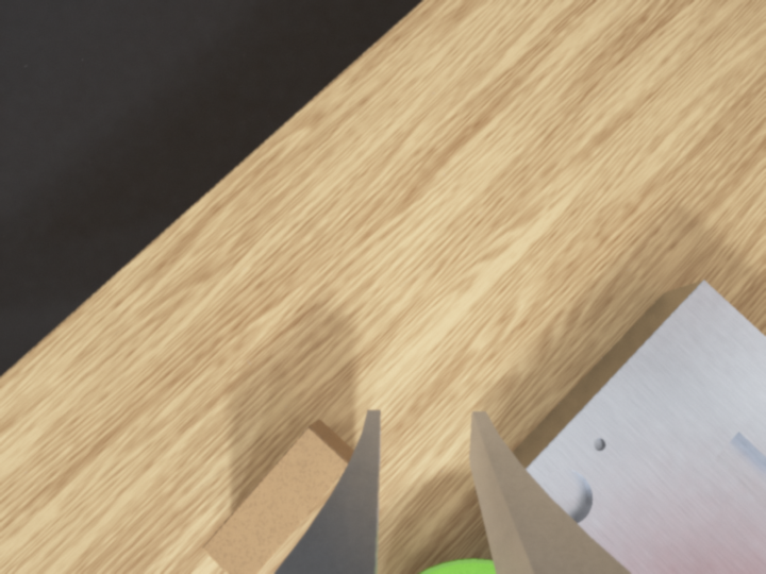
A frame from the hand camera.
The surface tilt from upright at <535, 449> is 0 degrees.
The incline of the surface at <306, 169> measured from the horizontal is 0 degrees.
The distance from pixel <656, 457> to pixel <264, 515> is 7.4 inches.
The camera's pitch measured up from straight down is 10 degrees.
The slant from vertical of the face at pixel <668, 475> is 90 degrees.
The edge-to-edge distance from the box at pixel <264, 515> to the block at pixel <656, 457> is 2.7 inches.
